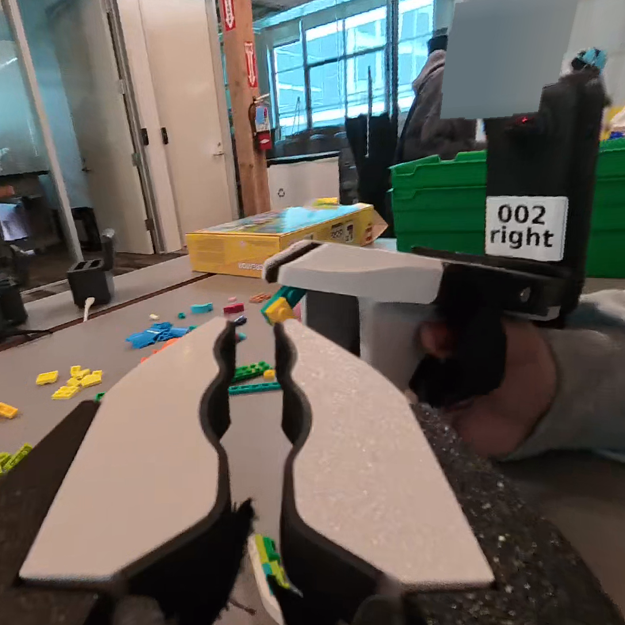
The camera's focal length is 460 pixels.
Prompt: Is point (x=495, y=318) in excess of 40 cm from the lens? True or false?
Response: False.

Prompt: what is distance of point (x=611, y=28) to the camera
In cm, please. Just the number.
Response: 543.0

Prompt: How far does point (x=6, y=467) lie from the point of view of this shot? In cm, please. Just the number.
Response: 25.5

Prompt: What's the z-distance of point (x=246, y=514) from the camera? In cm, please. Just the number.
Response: 21.7

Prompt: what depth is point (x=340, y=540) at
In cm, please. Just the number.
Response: 6.6

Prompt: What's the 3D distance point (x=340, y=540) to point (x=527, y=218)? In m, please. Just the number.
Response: 0.220

